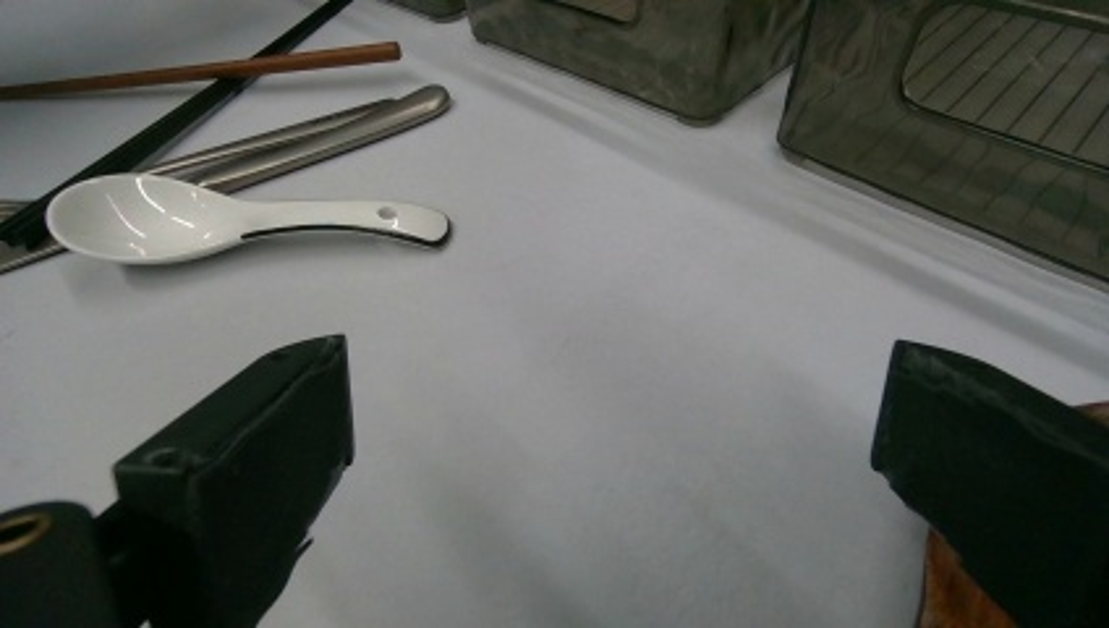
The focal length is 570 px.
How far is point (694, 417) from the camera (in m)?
0.14
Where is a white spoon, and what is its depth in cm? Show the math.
Location: (197, 218)
Opposite edges: (45, 218), (448, 218)
Apparent size = 448 − 45 = 403 px
Actual size ≈ 13.2 cm
Distance from the camera = focal length × actual size / apparent size = 570 × 13.2 / 403 = 18.7 cm
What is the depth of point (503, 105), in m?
0.25
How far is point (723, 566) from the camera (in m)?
0.12
